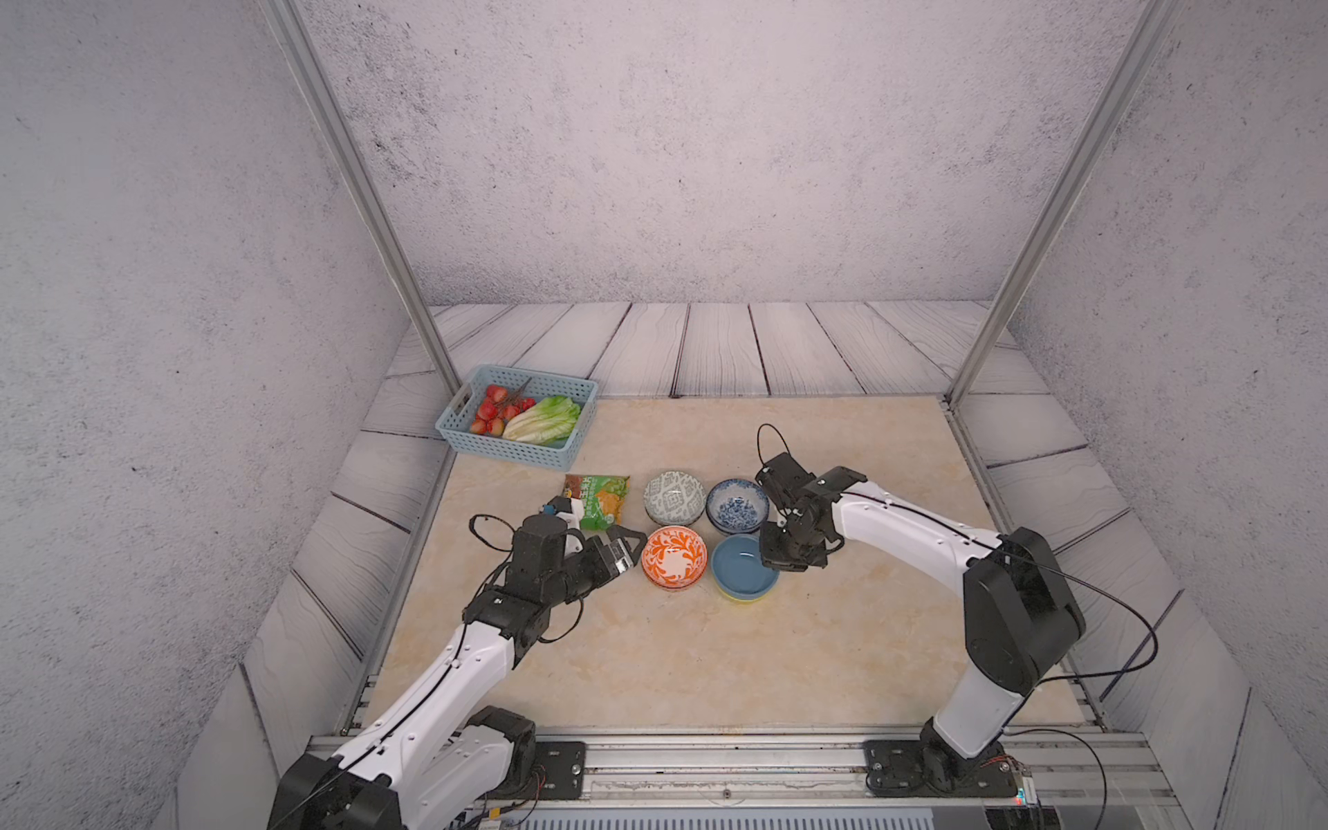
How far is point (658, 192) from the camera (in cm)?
91.7
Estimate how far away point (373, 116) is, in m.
0.817
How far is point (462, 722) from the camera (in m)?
0.507
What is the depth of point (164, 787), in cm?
55.6
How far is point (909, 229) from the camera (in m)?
0.962
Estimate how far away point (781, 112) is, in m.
0.821
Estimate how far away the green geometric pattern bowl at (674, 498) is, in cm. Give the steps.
Endpoints: (647, 484), (701, 511)
True span ≈ 11.5 cm
Apparent span = √((701 - 647)² + (511 - 484)²) = 60 px
Focal length ≈ 520 px
Distance from the camera = focal length · true span / apparent span = 520 · 11.5 / 60 = 99.7 cm
